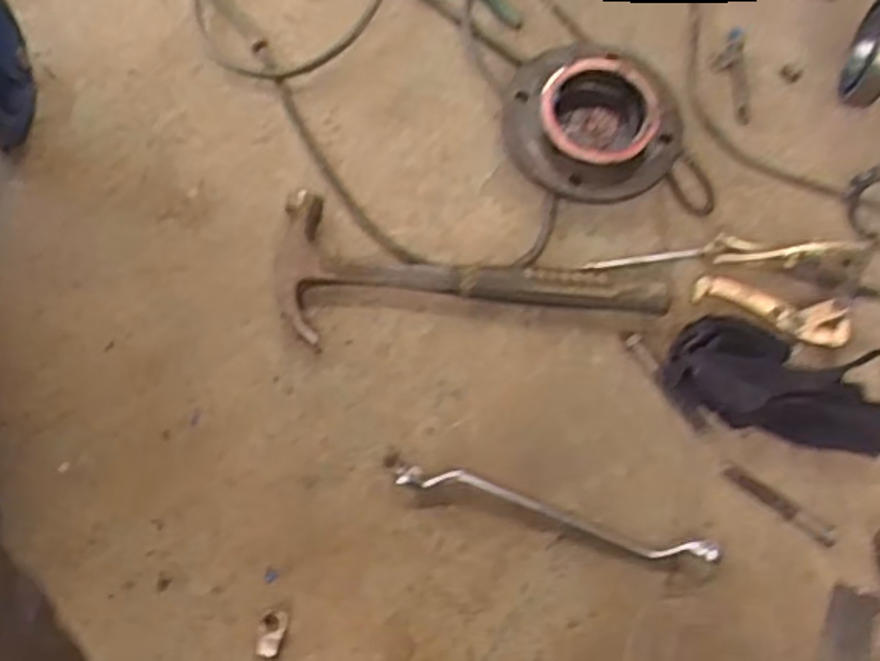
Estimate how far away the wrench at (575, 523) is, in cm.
66.3
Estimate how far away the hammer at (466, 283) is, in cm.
71.9
